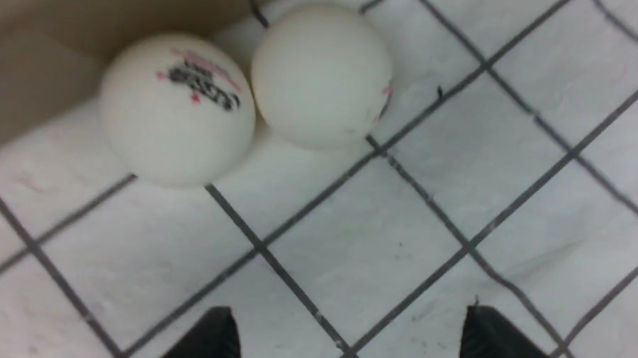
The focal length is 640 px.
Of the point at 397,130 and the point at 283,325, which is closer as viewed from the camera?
the point at 283,325

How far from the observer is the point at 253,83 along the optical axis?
0.176m

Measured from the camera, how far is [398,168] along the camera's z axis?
7.73 inches

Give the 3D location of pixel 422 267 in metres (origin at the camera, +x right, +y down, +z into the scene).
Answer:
(0.030, 0.026, 0.187)

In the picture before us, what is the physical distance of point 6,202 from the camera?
7.17 inches

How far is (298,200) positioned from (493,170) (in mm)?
62

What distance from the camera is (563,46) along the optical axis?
21.6 centimetres

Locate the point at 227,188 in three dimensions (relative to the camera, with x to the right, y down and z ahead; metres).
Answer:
(-0.027, 0.003, 0.189)

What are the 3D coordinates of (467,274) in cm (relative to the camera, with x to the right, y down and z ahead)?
(4.4, 2.8, 18.8)

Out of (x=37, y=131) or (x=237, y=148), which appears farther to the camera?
(x=37, y=131)

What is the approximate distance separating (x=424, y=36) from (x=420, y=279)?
8.1 cm

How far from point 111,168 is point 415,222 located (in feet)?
0.297

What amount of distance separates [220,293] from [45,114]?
0.069 meters

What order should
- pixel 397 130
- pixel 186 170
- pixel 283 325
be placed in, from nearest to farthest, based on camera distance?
pixel 186 170, pixel 283 325, pixel 397 130

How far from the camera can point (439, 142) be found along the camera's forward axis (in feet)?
0.657

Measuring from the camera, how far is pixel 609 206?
0.199 metres

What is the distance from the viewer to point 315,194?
0.628 feet

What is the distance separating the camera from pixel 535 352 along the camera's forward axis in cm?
9.5

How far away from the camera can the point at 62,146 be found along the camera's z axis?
0.618 ft

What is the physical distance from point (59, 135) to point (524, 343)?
0.145 meters

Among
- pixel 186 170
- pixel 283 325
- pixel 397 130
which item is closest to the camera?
pixel 186 170

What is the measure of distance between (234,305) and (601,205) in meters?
0.117

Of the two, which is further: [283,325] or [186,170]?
[283,325]
